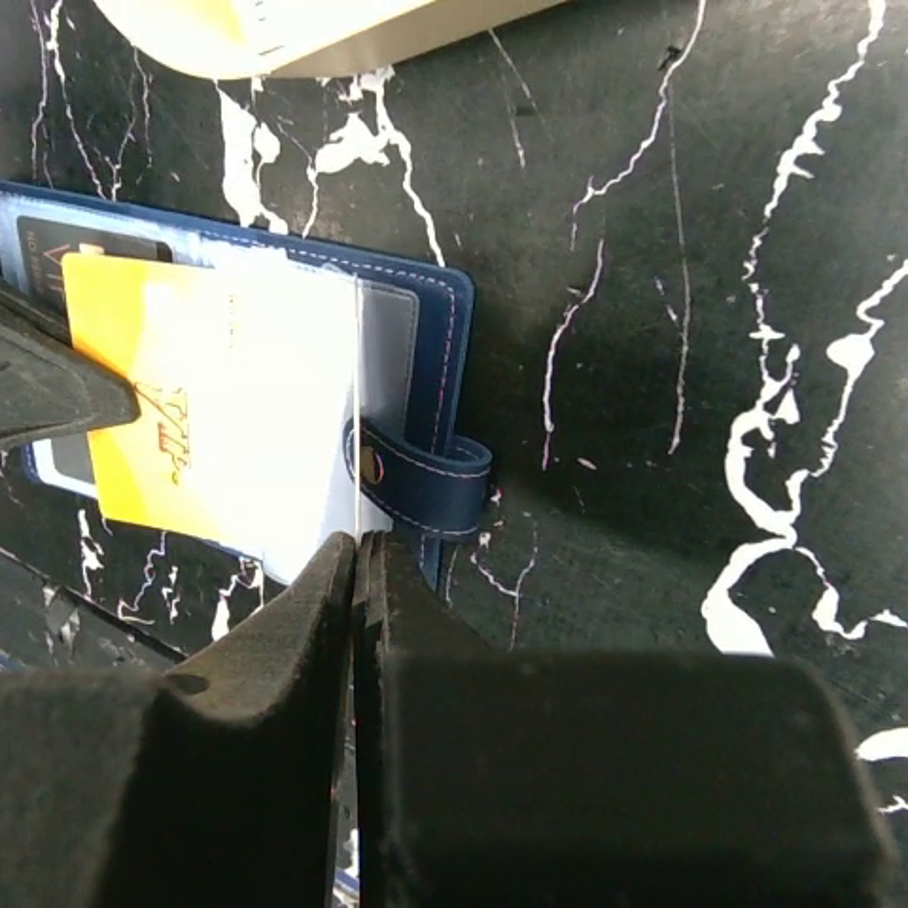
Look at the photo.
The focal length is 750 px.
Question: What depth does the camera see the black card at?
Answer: 214 millimeters.

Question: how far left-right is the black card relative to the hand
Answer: Left 92 millimeters.

